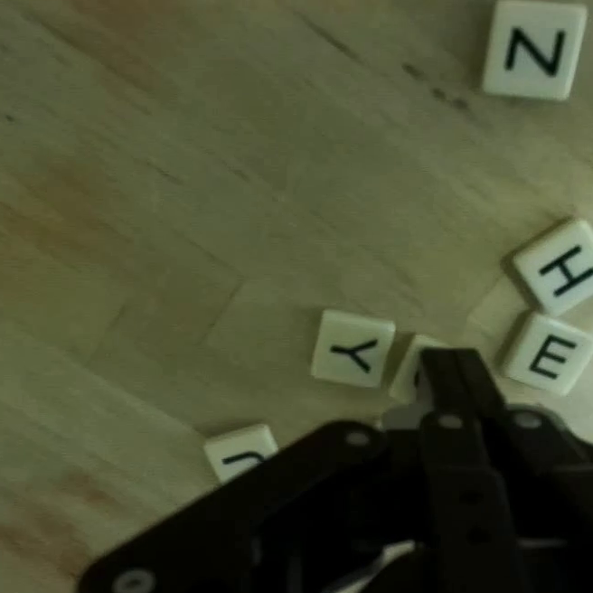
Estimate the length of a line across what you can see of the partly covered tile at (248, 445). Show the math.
Physical span ≈ 1.9 cm
Edges: (209, 463), (272, 435)
Span in the image = √((272 − 209)² + (463 − 435)²) = 69 px
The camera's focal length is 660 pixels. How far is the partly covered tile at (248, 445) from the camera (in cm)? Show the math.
Depth = focal length × physical span / span in the image = 660 × 1.9 / 69 = 18.2 cm
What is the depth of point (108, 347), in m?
0.175
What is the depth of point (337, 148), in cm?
15.4
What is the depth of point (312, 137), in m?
0.153
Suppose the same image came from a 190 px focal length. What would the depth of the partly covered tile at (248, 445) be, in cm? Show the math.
Depth = focal length × physical span / span in the image = 190 × 1.9 / 69 = 5.2 cm
